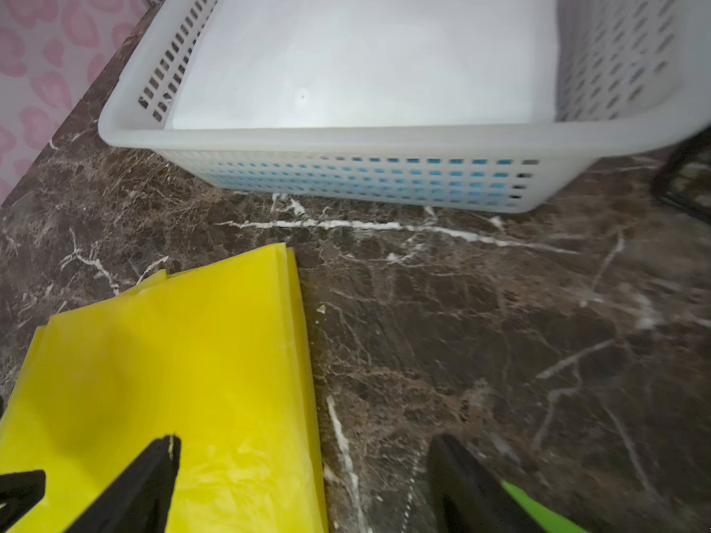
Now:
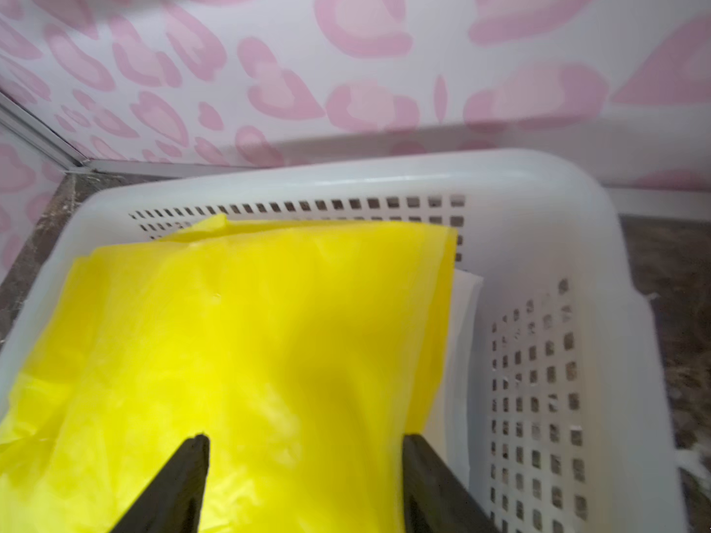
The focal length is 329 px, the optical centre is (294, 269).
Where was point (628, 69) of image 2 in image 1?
out of view
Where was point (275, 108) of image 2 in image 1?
out of view
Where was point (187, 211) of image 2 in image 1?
out of view
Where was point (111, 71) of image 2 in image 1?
out of view
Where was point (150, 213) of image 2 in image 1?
out of view
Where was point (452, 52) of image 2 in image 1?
out of view
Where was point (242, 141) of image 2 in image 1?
out of view
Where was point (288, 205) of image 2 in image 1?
out of view
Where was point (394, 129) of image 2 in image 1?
out of view
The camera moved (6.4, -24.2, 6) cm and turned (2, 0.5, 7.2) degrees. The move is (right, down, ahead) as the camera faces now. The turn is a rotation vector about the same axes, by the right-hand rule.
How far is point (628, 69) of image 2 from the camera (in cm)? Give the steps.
In image 1: out of view, so can't triangulate
Estimated depth: about 17.6 cm
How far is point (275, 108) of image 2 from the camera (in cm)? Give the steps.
In image 1: out of view, so can't triangulate
Estimated depth: about 29.7 cm
